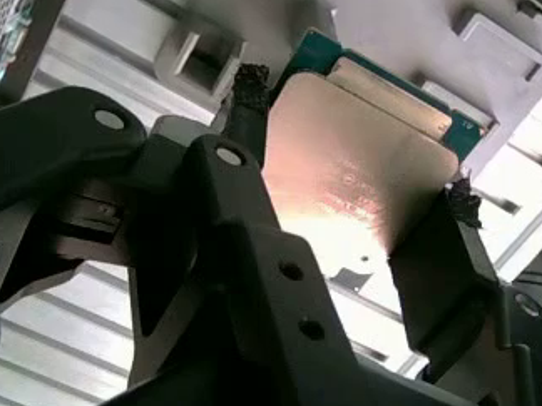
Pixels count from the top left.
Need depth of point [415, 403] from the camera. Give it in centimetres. 8.5 centimetres
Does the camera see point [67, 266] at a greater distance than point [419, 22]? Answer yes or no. No
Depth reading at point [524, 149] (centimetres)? 44.0 centimetres
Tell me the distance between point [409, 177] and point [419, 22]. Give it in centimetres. 27.3 centimetres
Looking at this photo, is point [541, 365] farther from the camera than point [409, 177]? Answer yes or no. No
